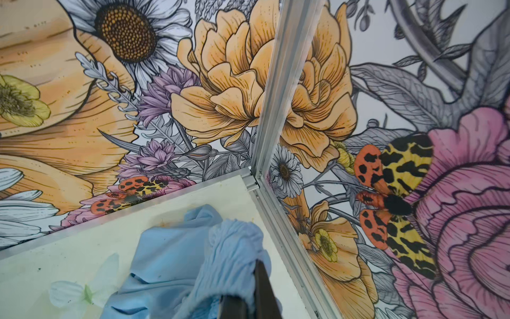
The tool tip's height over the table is two hundred eighty-six millimetres.
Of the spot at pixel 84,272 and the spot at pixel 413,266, the spot at pixel 84,272 is lower.
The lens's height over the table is three hundred ninety-one millimetres.
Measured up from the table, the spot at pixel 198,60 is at two hundred sixty-six millimetres.
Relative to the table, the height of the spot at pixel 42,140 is one hundred ninety-two millimetres.
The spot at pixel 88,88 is two hundred forty-eight millimetres above the table.
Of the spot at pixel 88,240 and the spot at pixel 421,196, the spot at pixel 421,196 is higher.
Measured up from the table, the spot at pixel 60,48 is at two hundred ninety millimetres.
